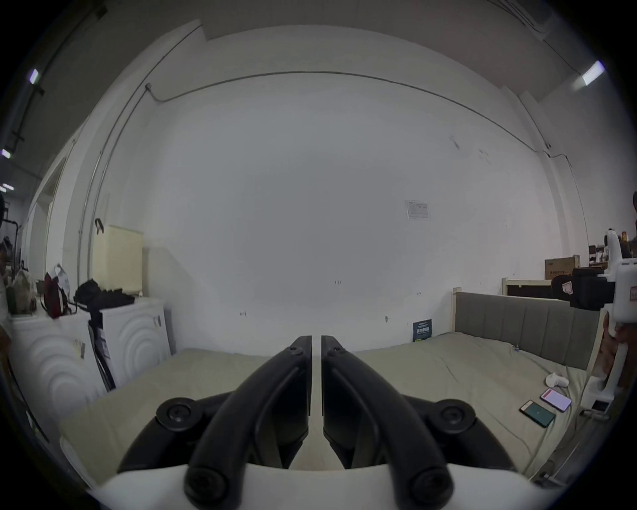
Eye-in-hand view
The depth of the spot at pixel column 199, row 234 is 1.20 meters.
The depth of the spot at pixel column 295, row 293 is 1.20 meters.
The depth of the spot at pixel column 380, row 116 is 1.39 meters.
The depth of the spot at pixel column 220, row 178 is 1.25 meters.
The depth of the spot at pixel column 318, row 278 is 1.22 meters.
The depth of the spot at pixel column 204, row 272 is 1.17 meters.
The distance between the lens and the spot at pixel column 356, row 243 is 1.25 meters.
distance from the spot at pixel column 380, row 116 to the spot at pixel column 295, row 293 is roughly 1.71 meters
